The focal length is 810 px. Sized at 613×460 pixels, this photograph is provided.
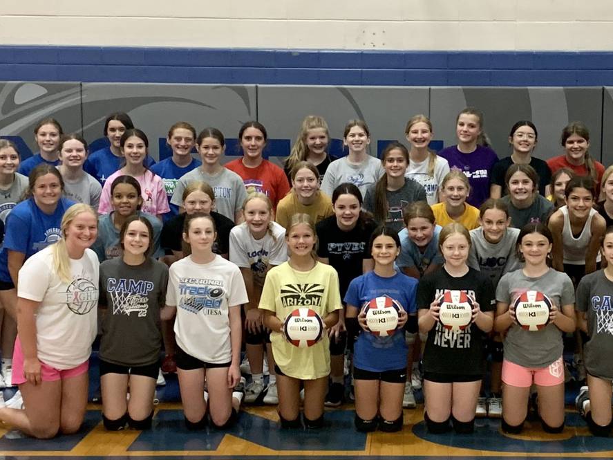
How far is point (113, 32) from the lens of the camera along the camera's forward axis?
7.36m

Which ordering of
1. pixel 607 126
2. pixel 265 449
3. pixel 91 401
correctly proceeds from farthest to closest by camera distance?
pixel 607 126, pixel 91 401, pixel 265 449

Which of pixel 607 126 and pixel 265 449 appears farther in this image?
pixel 607 126

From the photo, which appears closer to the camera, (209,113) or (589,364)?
(589,364)

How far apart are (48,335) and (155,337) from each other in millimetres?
611

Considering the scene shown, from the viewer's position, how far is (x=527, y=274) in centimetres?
478

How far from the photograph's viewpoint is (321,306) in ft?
16.2

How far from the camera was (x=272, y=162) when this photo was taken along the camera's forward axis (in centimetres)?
704

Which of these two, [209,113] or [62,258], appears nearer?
[62,258]

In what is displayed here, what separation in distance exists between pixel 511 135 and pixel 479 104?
91cm

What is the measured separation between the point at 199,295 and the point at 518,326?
1.94 meters

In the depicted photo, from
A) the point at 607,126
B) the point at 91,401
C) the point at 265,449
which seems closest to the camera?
the point at 265,449

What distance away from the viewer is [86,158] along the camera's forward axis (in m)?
6.57

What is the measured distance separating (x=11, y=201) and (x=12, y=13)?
226cm

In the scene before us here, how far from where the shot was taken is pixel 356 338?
5.02m

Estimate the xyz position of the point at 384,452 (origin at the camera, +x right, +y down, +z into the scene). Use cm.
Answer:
(44, 125, 451)

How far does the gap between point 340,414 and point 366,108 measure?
283 cm

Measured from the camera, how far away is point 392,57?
7.13m

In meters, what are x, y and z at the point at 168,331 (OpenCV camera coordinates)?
(-0.94, 0.70, 5.65)

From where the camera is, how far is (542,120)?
22.3ft

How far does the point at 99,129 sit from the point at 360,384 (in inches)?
141

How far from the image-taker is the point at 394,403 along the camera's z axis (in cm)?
482

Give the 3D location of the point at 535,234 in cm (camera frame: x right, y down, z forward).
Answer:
(135, 3, 467)
